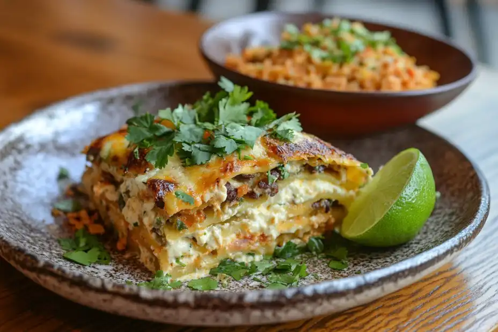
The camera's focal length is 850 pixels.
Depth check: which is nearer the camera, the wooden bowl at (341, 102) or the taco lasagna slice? taco lasagna slice
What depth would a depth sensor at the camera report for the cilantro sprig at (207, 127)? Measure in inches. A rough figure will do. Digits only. 16
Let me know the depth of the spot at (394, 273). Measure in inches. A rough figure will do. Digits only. 13
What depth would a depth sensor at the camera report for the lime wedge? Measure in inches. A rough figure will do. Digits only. 15
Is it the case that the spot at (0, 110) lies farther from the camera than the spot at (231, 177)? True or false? true
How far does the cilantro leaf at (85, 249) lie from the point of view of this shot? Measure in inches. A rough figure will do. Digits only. 15
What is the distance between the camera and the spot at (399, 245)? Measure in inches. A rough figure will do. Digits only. 16
